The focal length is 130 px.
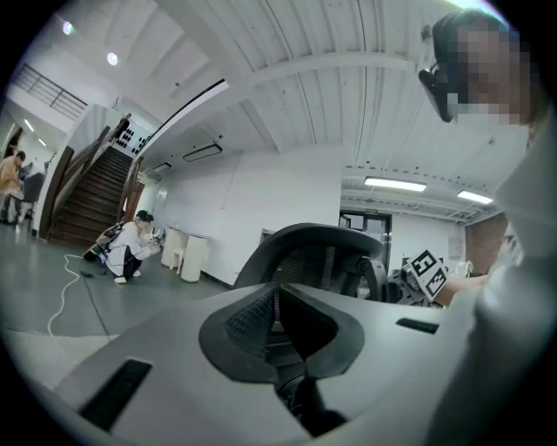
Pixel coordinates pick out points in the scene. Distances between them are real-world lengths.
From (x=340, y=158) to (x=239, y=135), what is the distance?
5.907ft

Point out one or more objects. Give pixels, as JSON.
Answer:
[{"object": "staircase", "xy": [86, 192]}, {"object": "person crouches", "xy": [130, 251]}]

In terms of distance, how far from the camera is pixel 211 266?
215.8 centimetres

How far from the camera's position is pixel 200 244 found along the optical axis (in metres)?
1.940

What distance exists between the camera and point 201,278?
80.57 inches

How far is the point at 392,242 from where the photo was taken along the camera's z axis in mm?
3157

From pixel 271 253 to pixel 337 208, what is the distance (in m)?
1.700

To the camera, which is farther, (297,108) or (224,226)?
(224,226)

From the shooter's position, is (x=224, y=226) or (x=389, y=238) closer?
(x=224, y=226)

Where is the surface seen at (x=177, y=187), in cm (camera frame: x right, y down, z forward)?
(-299.5, -98.7, 334.5)

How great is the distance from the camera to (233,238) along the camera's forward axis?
6.974 ft

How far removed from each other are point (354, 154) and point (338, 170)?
2.328 feet

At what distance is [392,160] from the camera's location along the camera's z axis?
5.930 ft

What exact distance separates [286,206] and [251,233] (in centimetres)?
67.6

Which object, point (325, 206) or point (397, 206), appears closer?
point (325, 206)

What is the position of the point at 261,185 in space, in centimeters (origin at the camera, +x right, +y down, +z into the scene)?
(-27.1, -58.7, 217.9)

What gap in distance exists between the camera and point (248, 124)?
6.071 ft

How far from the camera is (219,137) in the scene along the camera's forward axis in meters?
2.198
